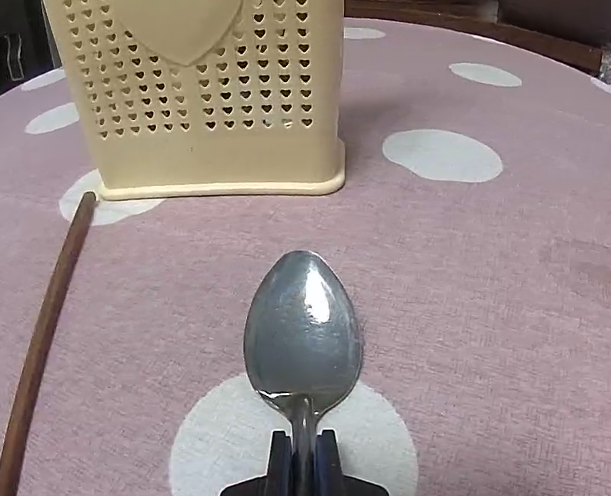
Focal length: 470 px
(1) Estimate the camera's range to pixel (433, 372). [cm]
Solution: Roughly 14.6 centimetres.
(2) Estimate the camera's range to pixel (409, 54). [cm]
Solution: Roughly 45.4 centimetres.
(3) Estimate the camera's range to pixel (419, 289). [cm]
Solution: Roughly 17.7 centimetres.
